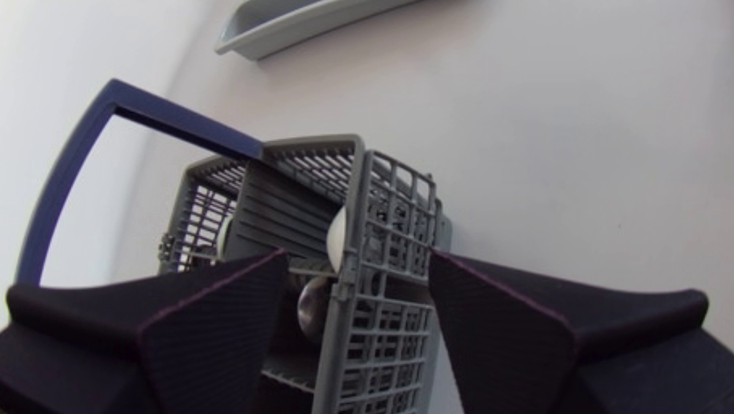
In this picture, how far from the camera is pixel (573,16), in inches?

Approximately 9.1 in.

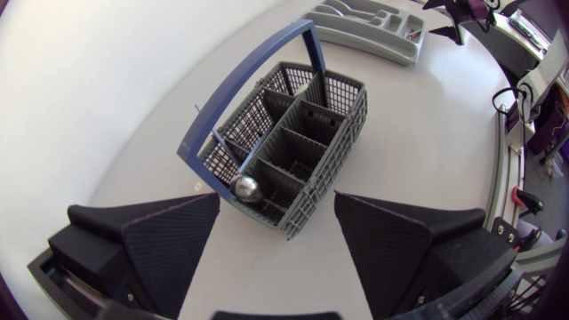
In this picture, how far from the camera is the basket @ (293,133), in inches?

Approximately 9.8 in.

